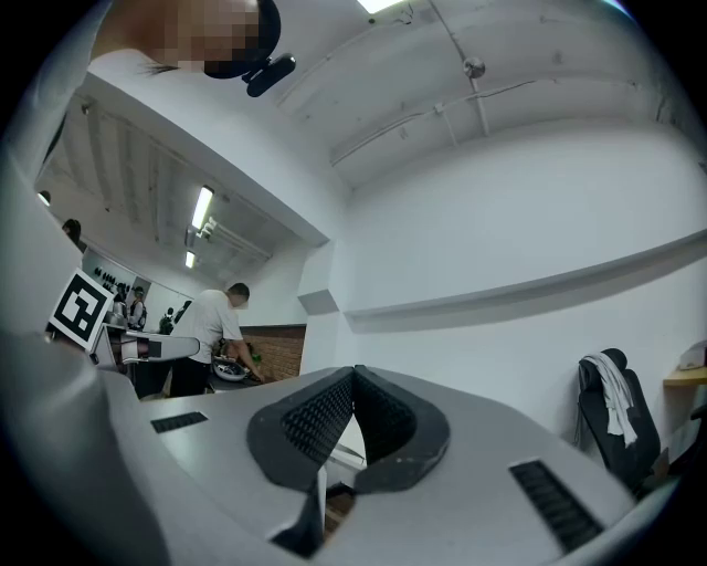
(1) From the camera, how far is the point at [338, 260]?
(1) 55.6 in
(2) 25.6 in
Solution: 1
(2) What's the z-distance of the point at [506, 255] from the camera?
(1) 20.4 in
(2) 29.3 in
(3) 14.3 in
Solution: 2
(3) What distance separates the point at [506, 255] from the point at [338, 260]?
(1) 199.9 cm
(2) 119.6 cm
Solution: 2
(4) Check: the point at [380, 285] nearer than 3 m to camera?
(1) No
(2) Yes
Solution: 2
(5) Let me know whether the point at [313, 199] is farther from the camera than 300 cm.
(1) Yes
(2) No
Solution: 2
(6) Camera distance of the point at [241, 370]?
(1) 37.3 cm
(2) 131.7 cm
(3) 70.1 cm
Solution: 2
